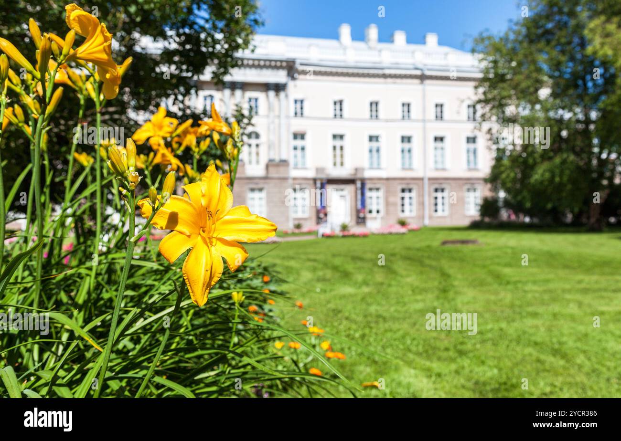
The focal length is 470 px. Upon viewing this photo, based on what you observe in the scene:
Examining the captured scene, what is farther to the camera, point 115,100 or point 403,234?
point 403,234

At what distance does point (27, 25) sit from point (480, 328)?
5.42 metres

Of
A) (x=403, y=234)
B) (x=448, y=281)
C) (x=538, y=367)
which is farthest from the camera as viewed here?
(x=403, y=234)

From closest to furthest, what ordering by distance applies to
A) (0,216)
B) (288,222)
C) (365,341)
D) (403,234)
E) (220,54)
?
(0,216) < (365,341) < (220,54) < (403,234) < (288,222)

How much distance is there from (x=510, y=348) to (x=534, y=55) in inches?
756

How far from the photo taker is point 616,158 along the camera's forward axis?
64.6ft

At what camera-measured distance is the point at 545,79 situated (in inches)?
773

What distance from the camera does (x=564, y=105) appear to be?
1898 centimetres

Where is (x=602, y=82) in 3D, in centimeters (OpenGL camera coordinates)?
(1216, 574, -1947)

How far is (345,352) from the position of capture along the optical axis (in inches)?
145

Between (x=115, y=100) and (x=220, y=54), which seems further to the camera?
(x=220, y=54)

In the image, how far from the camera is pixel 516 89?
19531mm

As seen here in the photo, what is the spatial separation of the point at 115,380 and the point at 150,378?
32 cm

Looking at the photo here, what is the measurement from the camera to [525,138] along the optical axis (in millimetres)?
18594

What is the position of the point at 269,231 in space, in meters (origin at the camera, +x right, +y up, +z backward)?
(-0.07, -0.02, -0.82)

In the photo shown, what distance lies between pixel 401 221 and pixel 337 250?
16048 mm

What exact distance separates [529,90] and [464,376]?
1924 cm

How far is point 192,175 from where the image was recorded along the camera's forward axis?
1691 mm

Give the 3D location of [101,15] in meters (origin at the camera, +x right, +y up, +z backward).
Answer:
(-2.15, 2.12, -4.82)

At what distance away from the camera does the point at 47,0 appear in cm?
447

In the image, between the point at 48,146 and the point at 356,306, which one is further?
the point at 356,306

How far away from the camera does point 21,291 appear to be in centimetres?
160

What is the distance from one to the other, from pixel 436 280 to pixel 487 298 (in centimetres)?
141
